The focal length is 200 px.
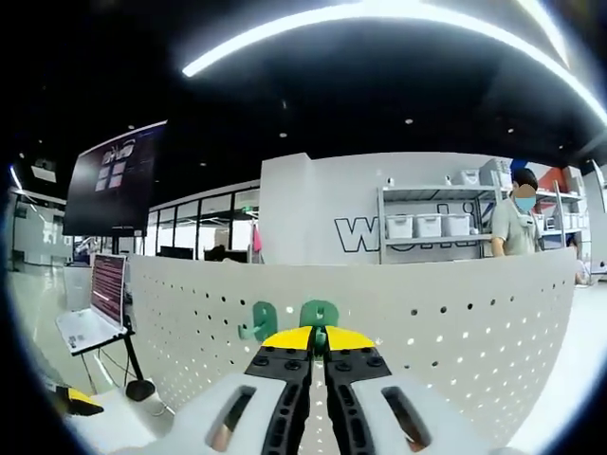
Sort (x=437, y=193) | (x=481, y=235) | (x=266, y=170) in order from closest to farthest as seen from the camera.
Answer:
1. (x=481, y=235)
2. (x=437, y=193)
3. (x=266, y=170)

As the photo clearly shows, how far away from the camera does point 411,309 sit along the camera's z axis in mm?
136

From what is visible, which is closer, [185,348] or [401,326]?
[401,326]

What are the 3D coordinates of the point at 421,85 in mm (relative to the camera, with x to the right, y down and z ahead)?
(1127, -1567, 1468)

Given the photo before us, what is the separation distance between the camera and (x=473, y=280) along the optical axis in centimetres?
12.2

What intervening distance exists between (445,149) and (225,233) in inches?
165.28

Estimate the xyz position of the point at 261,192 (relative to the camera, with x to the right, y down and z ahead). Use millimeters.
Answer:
(-811, -613, 2913)

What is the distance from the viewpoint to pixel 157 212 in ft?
14.366

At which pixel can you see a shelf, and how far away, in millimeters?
(427, 242), 1865 millimeters

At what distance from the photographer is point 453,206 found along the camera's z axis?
2.281m

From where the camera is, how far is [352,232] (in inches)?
102.25

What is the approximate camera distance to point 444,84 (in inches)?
52.84

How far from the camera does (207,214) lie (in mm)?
3936

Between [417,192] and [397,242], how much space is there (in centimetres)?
66.1

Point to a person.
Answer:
(518, 228)

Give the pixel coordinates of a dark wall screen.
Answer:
(112,191)

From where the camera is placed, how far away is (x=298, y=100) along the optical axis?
1.971m

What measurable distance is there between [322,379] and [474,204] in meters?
3.049

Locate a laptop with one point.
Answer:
[95, 303]

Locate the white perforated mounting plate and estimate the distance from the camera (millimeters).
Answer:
(456, 323), 122 millimeters

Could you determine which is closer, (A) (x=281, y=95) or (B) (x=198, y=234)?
(A) (x=281, y=95)

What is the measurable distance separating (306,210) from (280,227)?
430 mm

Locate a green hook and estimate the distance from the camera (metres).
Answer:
(318, 315), 0.124 metres
